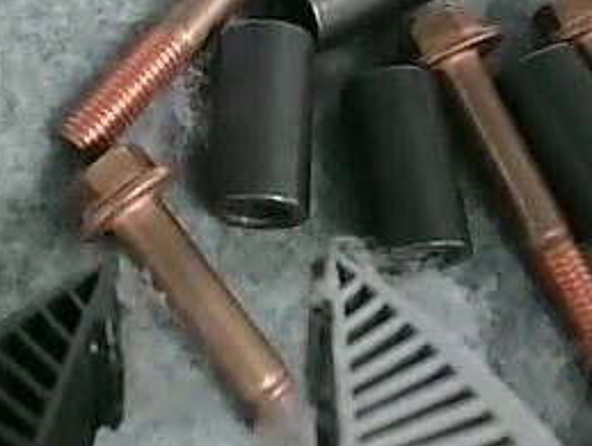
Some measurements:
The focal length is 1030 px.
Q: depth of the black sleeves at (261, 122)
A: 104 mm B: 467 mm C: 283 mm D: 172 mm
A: D: 172 mm
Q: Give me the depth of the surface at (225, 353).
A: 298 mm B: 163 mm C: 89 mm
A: B: 163 mm
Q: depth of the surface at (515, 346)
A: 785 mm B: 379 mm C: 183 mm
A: C: 183 mm
